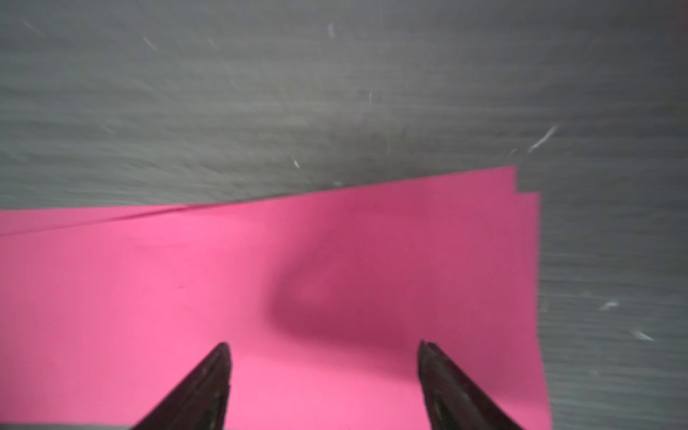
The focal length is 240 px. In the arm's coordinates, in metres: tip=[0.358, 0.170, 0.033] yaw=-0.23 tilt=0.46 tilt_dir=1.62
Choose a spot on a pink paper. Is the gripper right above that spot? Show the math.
Pink paper: pixel (319, 280)
Where the gripper would land: (340, 328)
Gap right in the image ≈ -0.010 m
Gap up in the image ≈ 0.021 m
Image right, in the arm's axes = (cos(yaw), sin(yaw)) = (cos(-0.23), sin(-0.23)) = (0.974, -0.228)
Image up, in the arm's axes = (-sin(yaw), cos(yaw)) = (0.228, 0.974)
Move = gap right × image right + gap up × image up = -0.010 × (0.974, -0.228) + 0.021 × (0.228, 0.974) = (-0.005, 0.023) m
Target = tip + move = (0.358, 0.170) + (-0.005, 0.023) = (0.353, 0.193) m
Distance to move = √((-0.005)² + 0.023²) = 0.024 m
Lined up (within 0.02 m)? 0.024 ≥ 0.02, so no
